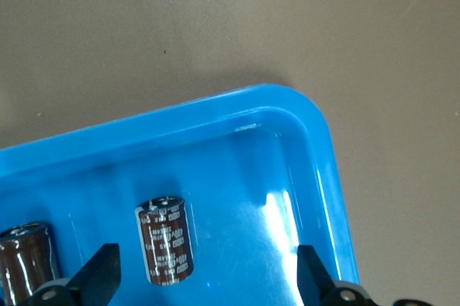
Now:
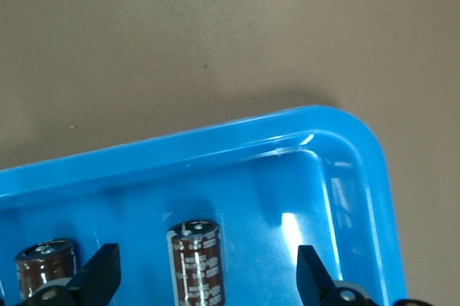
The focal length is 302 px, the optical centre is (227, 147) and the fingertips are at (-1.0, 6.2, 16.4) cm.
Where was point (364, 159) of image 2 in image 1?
[312, 135]
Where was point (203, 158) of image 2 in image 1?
[170, 136]
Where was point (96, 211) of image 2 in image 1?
[69, 193]
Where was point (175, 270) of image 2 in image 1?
[144, 243]
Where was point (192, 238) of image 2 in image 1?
[158, 212]
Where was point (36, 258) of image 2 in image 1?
[10, 239]
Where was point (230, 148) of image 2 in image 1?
[194, 125]
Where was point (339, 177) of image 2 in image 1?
[292, 153]
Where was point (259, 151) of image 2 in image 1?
[221, 128]
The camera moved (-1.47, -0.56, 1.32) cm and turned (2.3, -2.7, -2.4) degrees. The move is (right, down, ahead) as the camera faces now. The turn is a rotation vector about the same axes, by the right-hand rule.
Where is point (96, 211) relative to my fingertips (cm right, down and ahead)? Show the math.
Same point in image 1: (69, 193)
Lens distortion: small
Corrected for the turn = (69, 193) rotated by (-2.3, 2.7, 2.4) degrees = (84, 198)
Parallax in y = 198 - 211 = -13 px
Pixels from centre = 198 - 147 = 51 px
Depth = (focal length × move down - pixels from centre × move ahead) / parallax = (302 × (-0.56) - 51 × 1.32) / (-13) = (-169.12 - 67.32) / (-13) = -236.44 / (-13) = 18.2 cm
Right of the camera = (x - centre x) × depth / focal length = (96 - 227) × 18.2 / 302 = -7.9 cm
Down from the camera = (y - centre y) × depth / focal length = (211 - 147) × 18.2 / 302 = 3.9 cm
Offset = (right, down, depth) - fingertips = (-7.9, 3.9, 18.2) - (-1.0, 6.2, 16.4) = (-6.9, -2.3, 1.8) cm
If I closed now, would that point be between the fingertips? no
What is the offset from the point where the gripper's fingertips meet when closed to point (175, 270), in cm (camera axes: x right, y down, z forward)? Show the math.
Same point in image 1: (144, 243)
Lens distortion: small
Corrected for the turn = (144, 243) rotated by (-2.3, 2.7, 2.4) degrees = (154, 252)
Parallax in x = 154 - 175 = -21 px
Pixels from centre = 154 - 227 = -73 px
Depth = (focal length × move right - pixels from centre × move ahead) / parallax = (302 × (-1.47) - (-73) × 1.32) / (-21) = (-443.94 - (-96.36)) / (-21) = -347.58 / (-21) = 16.6 cm
Right of the camera = (x - centre x) × depth / focal length = (175 - 227) × 16.6 / 302 = -2.9 cm
Down from the camera = (y - centre y) × depth / focal length = (270 - 147) × 16.6 / 302 = 6.8 cm
Offset = (right, down, depth) - fingertips = (-2.9, 6.8, 16.6) - (-1.0, 6.2, 16.4) = (-1.9, 0.6, 0.2) cm
If I closed now, would that point be between the fingertips? yes
